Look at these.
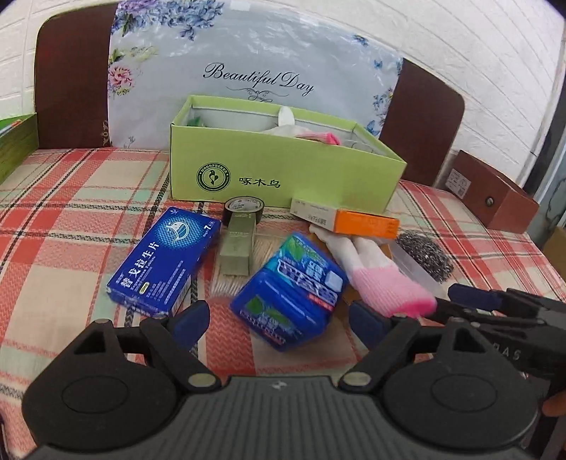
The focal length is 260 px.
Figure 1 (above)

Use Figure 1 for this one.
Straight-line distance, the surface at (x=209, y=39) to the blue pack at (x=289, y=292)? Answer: 36 cm.
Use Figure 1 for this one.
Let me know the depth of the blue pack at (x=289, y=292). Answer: 15 cm.
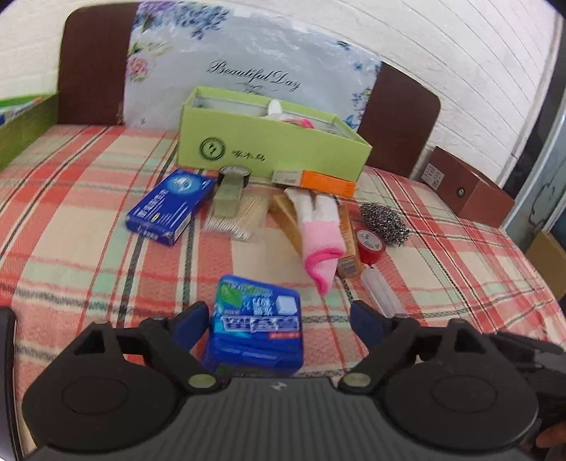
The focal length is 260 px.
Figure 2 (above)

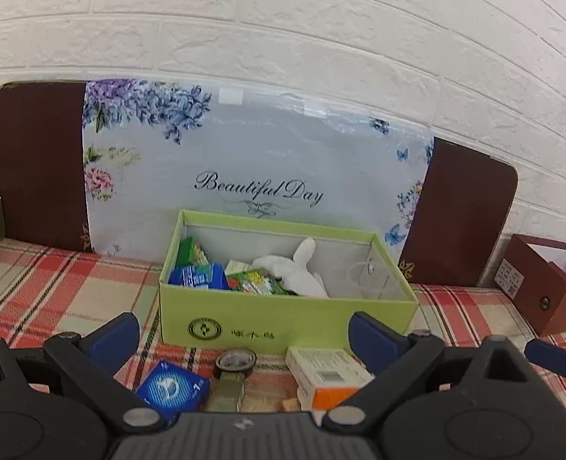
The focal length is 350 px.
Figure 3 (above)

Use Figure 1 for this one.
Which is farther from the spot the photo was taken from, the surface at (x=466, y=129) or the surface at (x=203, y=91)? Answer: The surface at (x=466, y=129).
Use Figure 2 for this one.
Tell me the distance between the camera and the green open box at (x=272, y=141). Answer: 34 cm.
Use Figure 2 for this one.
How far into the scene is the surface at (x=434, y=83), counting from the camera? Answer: 48 cm.
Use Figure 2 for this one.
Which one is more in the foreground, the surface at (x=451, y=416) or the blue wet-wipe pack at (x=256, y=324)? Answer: The surface at (x=451, y=416).
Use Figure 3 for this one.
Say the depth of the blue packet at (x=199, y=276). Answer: 35 cm.
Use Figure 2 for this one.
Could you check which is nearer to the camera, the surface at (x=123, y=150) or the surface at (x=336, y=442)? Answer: The surface at (x=336, y=442).
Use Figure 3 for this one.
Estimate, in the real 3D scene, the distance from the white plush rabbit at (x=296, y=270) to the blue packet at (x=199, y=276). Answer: 13 cm.
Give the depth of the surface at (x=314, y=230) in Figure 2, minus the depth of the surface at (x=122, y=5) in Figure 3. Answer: -11 cm.
